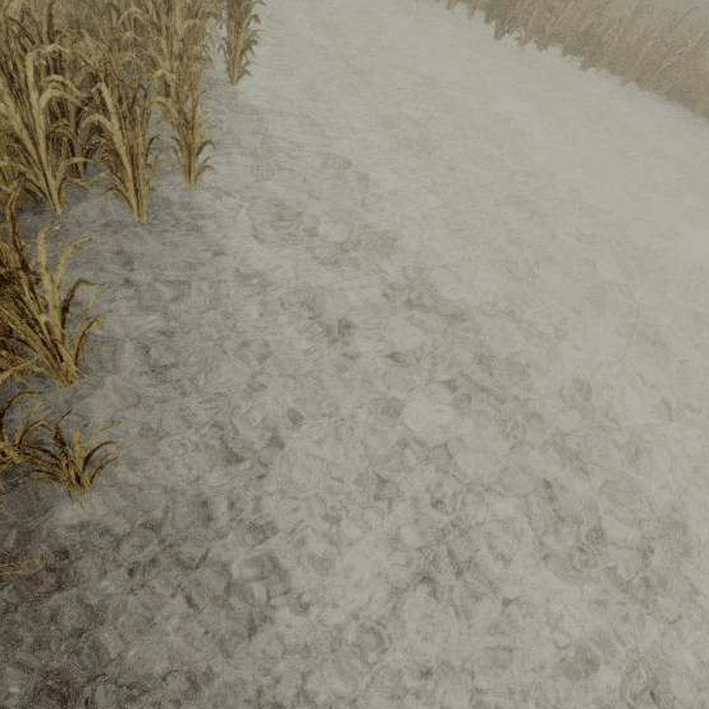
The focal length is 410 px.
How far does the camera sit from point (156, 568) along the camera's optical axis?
317 centimetres

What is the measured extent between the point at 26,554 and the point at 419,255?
5.83 m

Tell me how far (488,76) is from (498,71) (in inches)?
26.7

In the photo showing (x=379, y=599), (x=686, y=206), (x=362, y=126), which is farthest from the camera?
(x=686, y=206)

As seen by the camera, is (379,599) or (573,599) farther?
(573,599)

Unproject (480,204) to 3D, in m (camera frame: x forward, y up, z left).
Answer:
(7.96, 2.84, -2.37)

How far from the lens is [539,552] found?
436cm

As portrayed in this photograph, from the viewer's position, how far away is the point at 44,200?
4758 mm

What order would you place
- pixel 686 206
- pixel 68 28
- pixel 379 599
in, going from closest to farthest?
pixel 379 599, pixel 68 28, pixel 686 206

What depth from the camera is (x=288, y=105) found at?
25.2 feet

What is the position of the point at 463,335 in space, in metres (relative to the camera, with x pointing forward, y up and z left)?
(5.82, 0.25, -1.52)

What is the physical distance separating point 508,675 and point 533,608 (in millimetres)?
653

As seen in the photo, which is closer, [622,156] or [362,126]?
[362,126]

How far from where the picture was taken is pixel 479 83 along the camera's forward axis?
1132cm

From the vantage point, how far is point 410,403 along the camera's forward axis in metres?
4.88

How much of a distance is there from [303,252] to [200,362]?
2.26 metres

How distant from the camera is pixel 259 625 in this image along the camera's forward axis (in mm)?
3193

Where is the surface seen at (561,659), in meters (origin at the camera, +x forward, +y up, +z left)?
(3.82, -2.84, -1.91)

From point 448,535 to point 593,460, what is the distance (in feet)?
7.99

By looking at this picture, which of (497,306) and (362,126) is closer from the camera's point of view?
(497,306)

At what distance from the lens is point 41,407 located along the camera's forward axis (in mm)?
3531

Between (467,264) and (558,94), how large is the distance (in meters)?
9.36

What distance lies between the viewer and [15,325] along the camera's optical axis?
278 cm
